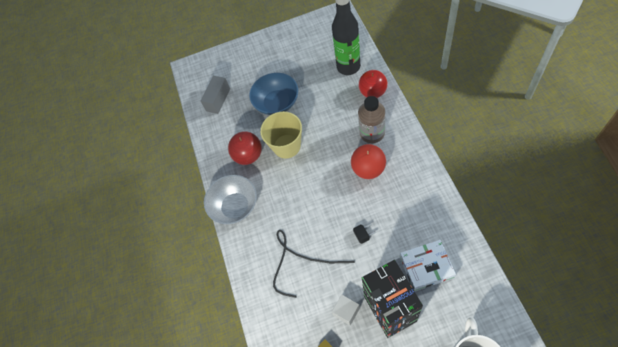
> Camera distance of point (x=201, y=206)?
About 2.02 m.
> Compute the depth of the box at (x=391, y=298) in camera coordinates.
Approximately 0.79 m.
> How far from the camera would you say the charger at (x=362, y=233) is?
It's about 0.99 m away.
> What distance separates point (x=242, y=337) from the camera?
The depth is 1.76 m.
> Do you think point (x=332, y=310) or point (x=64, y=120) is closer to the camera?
That's point (x=332, y=310).
